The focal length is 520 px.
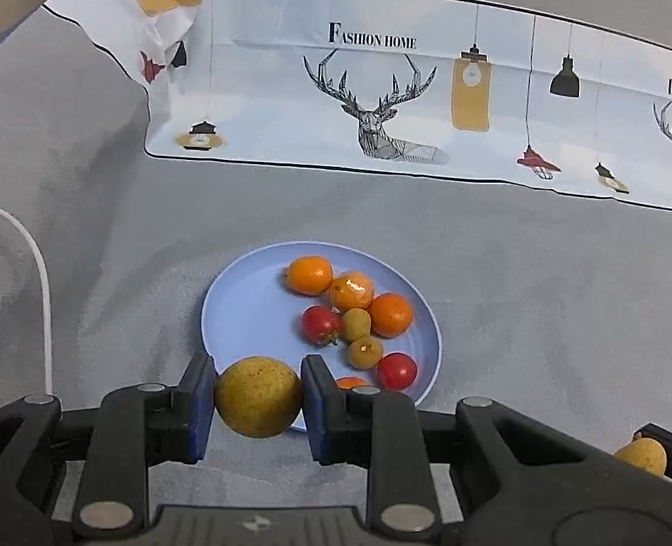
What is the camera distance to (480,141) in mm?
714

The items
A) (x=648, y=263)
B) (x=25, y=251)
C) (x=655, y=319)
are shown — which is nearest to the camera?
(x=25, y=251)

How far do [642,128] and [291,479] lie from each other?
2.624ft

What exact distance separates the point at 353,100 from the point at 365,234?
0.877 feet

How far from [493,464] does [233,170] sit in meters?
0.541

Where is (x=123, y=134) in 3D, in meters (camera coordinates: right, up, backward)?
(-0.203, 0.134, -0.450)

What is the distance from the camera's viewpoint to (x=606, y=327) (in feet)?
1.636

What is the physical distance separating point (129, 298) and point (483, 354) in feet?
1.030

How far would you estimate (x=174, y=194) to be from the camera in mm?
524

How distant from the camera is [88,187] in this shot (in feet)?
1.256

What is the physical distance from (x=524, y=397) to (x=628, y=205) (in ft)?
1.431

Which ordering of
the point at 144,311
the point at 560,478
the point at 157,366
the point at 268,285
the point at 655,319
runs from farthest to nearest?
the point at 655,319
the point at 268,285
the point at 144,311
the point at 157,366
the point at 560,478

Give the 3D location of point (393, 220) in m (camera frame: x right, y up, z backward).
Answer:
(0.064, 0.057, -0.561)

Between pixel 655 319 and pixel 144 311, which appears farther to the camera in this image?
pixel 655 319

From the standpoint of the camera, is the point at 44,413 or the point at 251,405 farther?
the point at 251,405

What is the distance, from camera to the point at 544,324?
19.12 inches

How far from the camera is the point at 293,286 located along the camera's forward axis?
449mm

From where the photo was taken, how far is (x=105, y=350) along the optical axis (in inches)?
14.38

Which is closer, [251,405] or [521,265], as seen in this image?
[251,405]

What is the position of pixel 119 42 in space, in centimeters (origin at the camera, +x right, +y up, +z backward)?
(-23.3, 25.5, -48.7)

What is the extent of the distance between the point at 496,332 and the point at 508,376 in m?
0.051

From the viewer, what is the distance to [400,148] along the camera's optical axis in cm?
66.9

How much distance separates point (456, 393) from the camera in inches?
16.15
